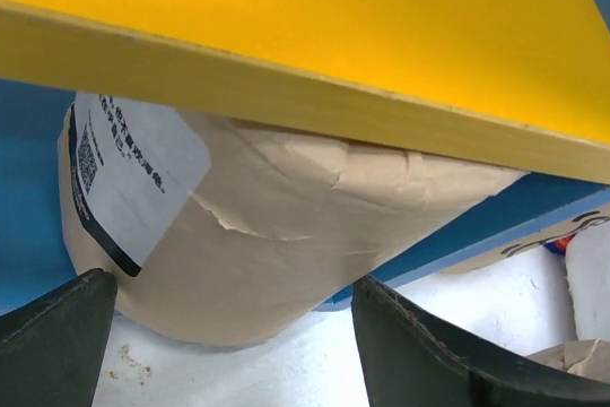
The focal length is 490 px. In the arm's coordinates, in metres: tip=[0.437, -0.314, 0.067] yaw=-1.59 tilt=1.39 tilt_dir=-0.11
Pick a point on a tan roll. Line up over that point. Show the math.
Tan roll: pixel (269, 232)
Going straight down, the gripper lands at: (230, 282)
Error right in the image: about -0.015 m (measured in the arm's xy plane; from this camera angle, the point appears right of the landing spot)
Error up in the image: about -0.009 m (measured in the arm's xy plane; from this camera angle, the point appears above the landing spot)
Image right, in the arm's axes = (cos(yaw), sin(yaw)) = (cos(-1.59), sin(-1.59)) = (-0.019, -1.000)
Image up, in the arm's axes = (-sin(yaw), cos(yaw)) = (1.000, -0.019)
Move = error right * image right + error up * image up = -0.015 * (-0.019, -1.000) + (-0.009) * (1.000, -0.019) = (-0.009, 0.015) m
Target = tip + move = (0.437, -0.314) + (-0.009, 0.015) = (0.428, -0.299) m
Length of the move = sqrt((-0.009)^2 + 0.015^2) = 0.017 m
Lined up before moving (within 0.02 m)? 0.017 < 0.02, so yes
